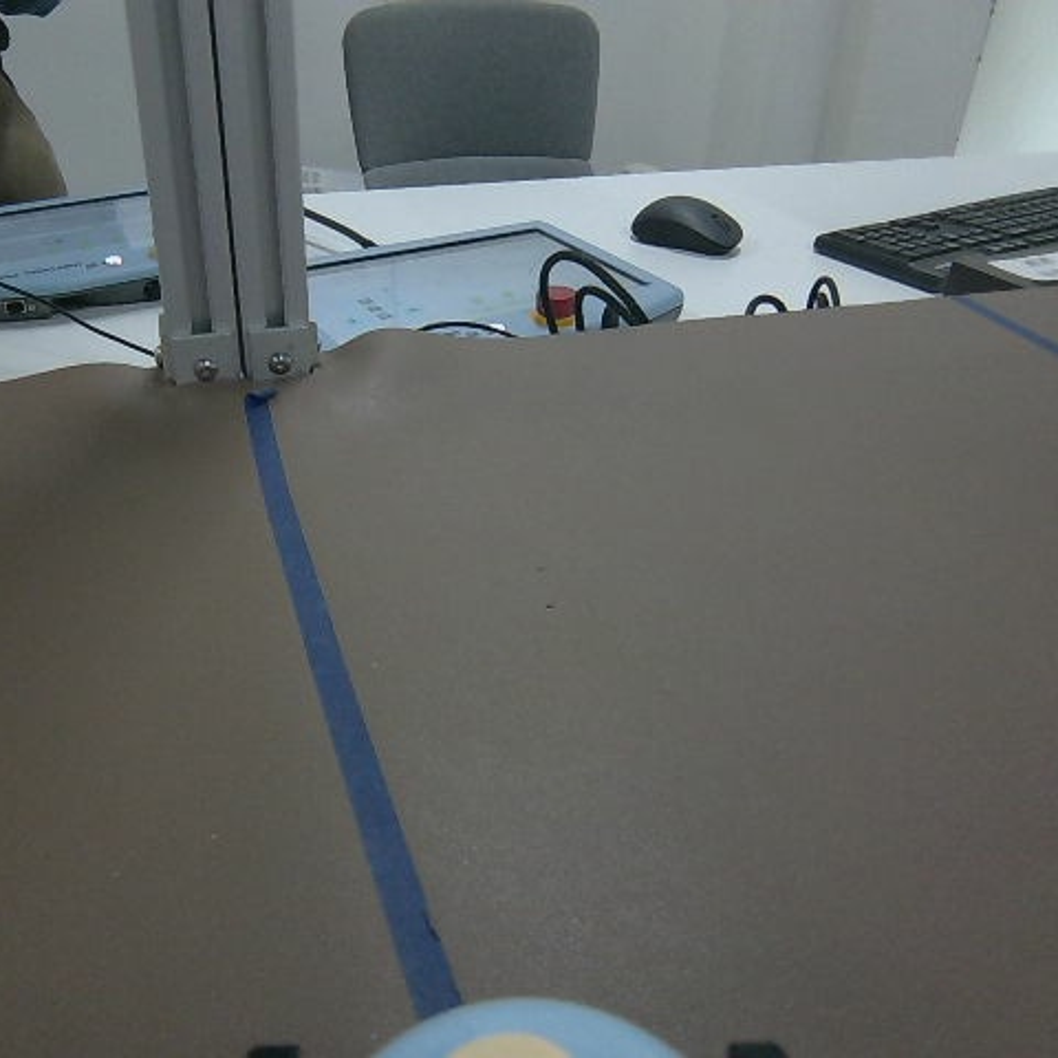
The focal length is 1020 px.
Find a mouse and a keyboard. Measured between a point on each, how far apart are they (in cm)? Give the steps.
Mouse: at (677, 221), depth ≈ 95.0 cm
Keyboard: at (913, 252), depth ≈ 90.4 cm
Gap in the image plane ≈ 20.2 cm
Depth gap = 95.0 - 90.4 = 4.6 cm
Distance = sqrt(gap in the image plane^2 + depth gap^2) = sqrt(20.2^2 + 4.6^2) = 20.7 cm
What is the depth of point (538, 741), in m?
0.275
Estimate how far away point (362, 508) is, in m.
0.374
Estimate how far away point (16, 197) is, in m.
1.088
